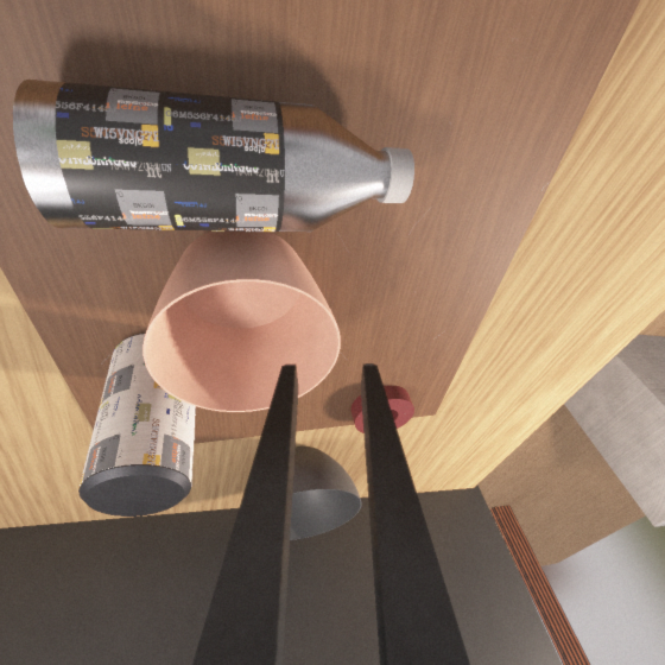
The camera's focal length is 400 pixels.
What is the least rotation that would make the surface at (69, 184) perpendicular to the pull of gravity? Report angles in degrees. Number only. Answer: 5
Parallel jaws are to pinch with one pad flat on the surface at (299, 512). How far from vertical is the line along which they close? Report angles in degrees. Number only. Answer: 69
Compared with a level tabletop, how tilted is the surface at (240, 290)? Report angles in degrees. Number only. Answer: 0
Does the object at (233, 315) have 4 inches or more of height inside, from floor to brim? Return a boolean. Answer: false
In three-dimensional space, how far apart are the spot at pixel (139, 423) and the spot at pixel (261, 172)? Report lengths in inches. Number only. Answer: 7
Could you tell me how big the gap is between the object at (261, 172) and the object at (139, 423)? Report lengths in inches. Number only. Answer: 4
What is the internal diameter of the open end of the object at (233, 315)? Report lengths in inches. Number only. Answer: 5
